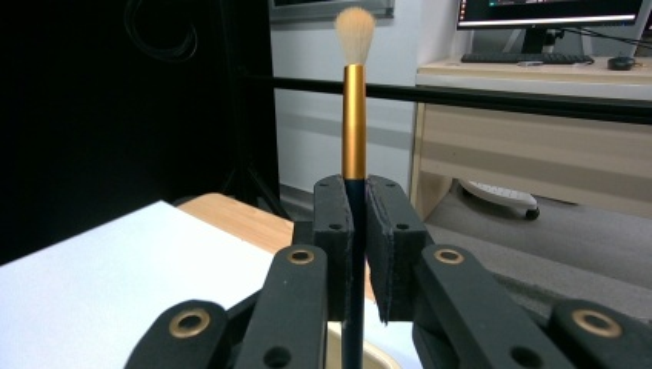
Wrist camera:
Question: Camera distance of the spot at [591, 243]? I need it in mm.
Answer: roughly 1444mm

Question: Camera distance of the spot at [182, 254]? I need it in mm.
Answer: roughly 419mm

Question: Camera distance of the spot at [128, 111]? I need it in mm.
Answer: roughly 1199mm

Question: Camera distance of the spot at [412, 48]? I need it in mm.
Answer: roughly 1175mm

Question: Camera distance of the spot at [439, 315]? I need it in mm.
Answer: roughly 61mm

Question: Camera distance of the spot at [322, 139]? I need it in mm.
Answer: roughly 1613mm

